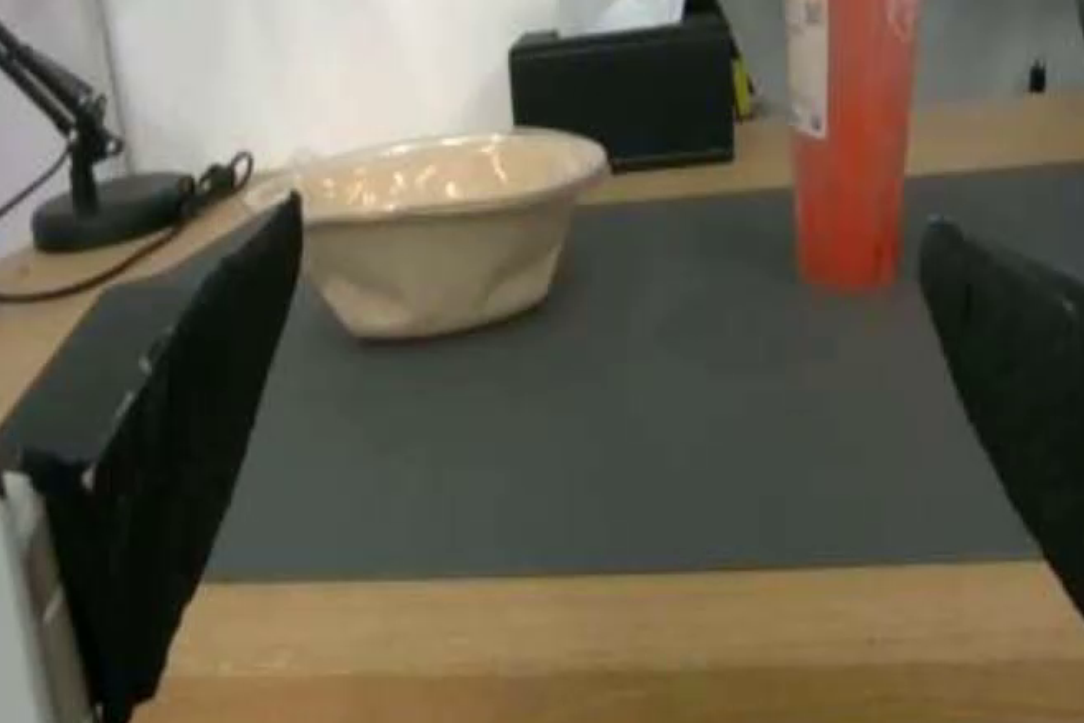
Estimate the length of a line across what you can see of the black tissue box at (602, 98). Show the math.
Real span ≈ 19.6 cm
Edge pixels: (514, 107), (731, 85)
Apparent span = √((731 − 514)² + (107 − 85)²) = 218 px
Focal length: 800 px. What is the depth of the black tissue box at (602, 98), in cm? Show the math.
Depth = focal length × real span / apparent span = 800 × 19.6 / 218 = 71.9 cm
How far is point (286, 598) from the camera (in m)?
0.299
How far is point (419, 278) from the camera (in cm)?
43.7
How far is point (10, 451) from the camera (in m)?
0.080
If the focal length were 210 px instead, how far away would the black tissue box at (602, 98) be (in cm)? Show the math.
Depth = focal length × real span / apparent span = 210 × 19.6 / 218 = 18.9 cm
